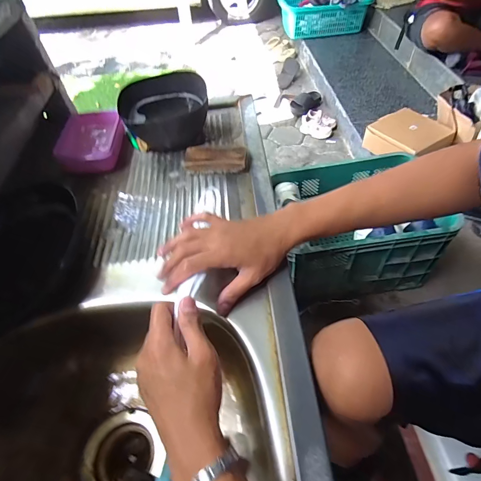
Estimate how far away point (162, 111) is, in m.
0.568
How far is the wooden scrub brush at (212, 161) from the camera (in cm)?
55.1
